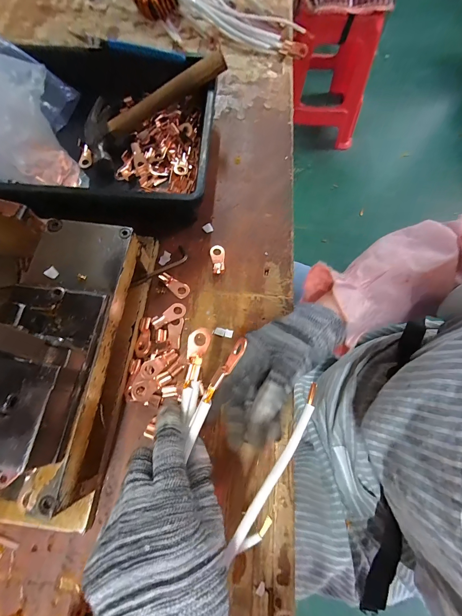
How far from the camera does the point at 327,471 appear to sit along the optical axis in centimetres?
38.6

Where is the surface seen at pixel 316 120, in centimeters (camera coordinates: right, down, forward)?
(33.4, -73.4, 112.6)

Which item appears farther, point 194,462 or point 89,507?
point 89,507

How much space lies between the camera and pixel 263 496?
0.692 feet

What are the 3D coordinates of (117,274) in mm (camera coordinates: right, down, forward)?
(-107, -31, 270)

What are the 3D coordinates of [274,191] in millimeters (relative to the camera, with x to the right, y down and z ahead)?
(61, -163, 402)

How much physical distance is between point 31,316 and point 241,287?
0.709 feet

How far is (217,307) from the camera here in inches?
13.66

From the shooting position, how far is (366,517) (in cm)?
35.0

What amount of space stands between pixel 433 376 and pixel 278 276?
19.1 cm

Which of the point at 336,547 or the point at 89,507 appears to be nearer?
the point at 89,507

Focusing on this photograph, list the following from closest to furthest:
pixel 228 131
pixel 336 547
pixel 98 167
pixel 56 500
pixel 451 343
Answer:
pixel 56 500 → pixel 451 343 → pixel 336 547 → pixel 98 167 → pixel 228 131

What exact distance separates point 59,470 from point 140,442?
0.316 ft

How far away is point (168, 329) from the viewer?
334mm

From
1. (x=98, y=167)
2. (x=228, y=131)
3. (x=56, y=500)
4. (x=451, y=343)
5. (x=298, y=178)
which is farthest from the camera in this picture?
(x=298, y=178)

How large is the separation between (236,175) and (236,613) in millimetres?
492

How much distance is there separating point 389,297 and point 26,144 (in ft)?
1.621

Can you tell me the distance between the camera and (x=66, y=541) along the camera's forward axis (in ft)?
0.883

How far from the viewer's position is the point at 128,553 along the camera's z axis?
15.5 centimetres

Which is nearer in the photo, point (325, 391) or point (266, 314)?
point (266, 314)

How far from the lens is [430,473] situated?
20.3 centimetres

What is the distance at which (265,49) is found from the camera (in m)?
0.492

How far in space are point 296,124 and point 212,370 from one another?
1.156 m
